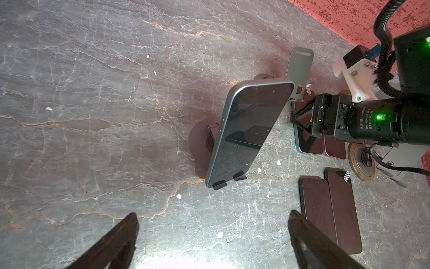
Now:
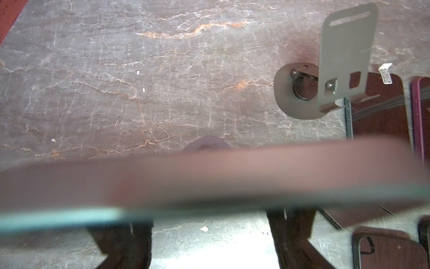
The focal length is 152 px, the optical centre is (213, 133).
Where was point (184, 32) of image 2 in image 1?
[187, 32]
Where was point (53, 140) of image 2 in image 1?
[49, 108]
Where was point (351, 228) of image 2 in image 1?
[298, 177]
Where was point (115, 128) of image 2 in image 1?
[128, 103]
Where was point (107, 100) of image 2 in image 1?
[116, 75]
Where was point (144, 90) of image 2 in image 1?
[155, 73]
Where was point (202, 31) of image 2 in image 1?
[202, 35]
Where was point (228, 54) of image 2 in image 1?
[222, 58]
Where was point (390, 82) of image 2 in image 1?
[310, 94]
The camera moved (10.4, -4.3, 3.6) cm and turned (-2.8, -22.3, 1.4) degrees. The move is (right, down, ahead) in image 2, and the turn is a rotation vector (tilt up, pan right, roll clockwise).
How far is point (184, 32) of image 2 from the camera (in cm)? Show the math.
Same point in image 1: (187, 32)
Lens distortion: small, but non-square pixels can throw off triangulation
Estimated depth ≈ 24.1 cm
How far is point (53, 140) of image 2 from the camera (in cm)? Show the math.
Same point in image 1: (49, 108)
Lens distortion: small
Corrected for the turn = (49, 108) rotated by (2.8, 22.3, -1.4) degrees = (141, 110)
Disparity in x = 141 - 53 = 88 px
Pixels from centre = 141 - 213 = -72 px
Depth = (focal length · move right - pixels from centre · move ahead) / disparity = (152 · 10.4 - (-72) · 3.6) / 88 = (1580.8 - (-259.2)) / 88 = 1840 / 88 = 20.9 cm
